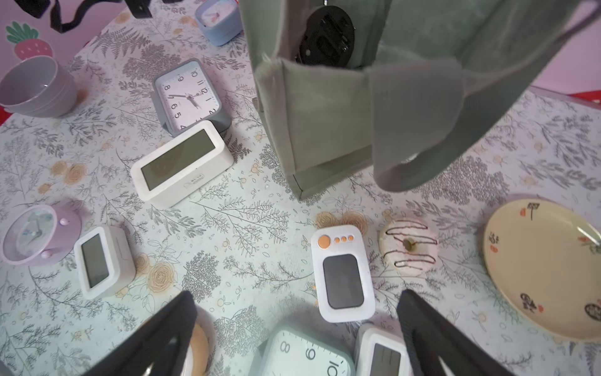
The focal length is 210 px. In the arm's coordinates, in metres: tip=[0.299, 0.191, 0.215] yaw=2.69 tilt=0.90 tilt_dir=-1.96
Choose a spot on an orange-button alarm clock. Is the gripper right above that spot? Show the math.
Orange-button alarm clock: pixel (343, 273)
Where the gripper would land: (308, 294)
Offset right in the image: about 0.044 m
Offset up in the image: about 0.022 m
Image right, in the arm's axes = (cos(yaw), sin(yaw)) = (cos(2.69), sin(2.69)) = (-0.900, 0.436)
Image up, in the arm's axes = (-sin(yaw), cos(yaw)) = (-0.436, -0.900)
Move = offset right * image right + offset up * image up = 0.044 * (-0.900, 0.436) + 0.022 * (-0.436, -0.900) = (-0.049, -0.001) m
New position = tip + move = (0.299, 0.191) + (-0.049, -0.001) = (0.250, 0.190) m
Distance to move = sqrt((-0.049)^2 + (-0.001)^2) = 0.049 m
Lined up (within 0.02 m)? 0.049 >= 0.02, so no
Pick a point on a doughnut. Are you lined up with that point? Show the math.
Doughnut: pixel (408, 247)
Where the gripper would land: (308, 294)
Offset right in the image: about 0.130 m
Offset up in the image: about 0.053 m
Image right, in the arm's axes = (cos(yaw), sin(yaw)) = (cos(2.69), sin(2.69)) = (-0.900, 0.436)
Image up, in the arm's axes = (-sin(yaw), cos(yaw)) = (-0.436, -0.900)
Move = offset right * image right + offset up * image up = 0.130 * (-0.900, 0.436) + 0.053 * (-0.436, -0.900) = (-0.140, 0.009) m
New position = tip + move = (0.299, 0.191) + (-0.140, 0.009) = (0.159, 0.200) m
Distance to move = sqrt((-0.140)^2 + 0.009^2) = 0.140 m
Lined up (within 0.02 m)? 0.140 >= 0.02, so no
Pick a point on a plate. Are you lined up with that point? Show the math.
Plate: pixel (546, 266)
Where the gripper would land: (308, 294)
Offset right in the image: about 0.305 m
Offset up in the image: about 0.033 m
Image right, in the arm's axes = (cos(yaw), sin(yaw)) = (cos(2.69), sin(2.69)) = (-0.900, 0.436)
Image up, in the arm's axes = (-sin(yaw), cos(yaw)) = (-0.436, -0.900)
Move = offset right * image right + offset up * image up = 0.305 * (-0.900, 0.436) + 0.033 * (-0.436, -0.900) = (-0.289, 0.103) m
New position = tip + move = (0.299, 0.191) + (-0.289, 0.103) = (0.010, 0.294) m
Distance to move = sqrt((-0.289)^2 + 0.103^2) = 0.307 m
Lined up (within 0.02 m)? 0.307 >= 0.02, so no
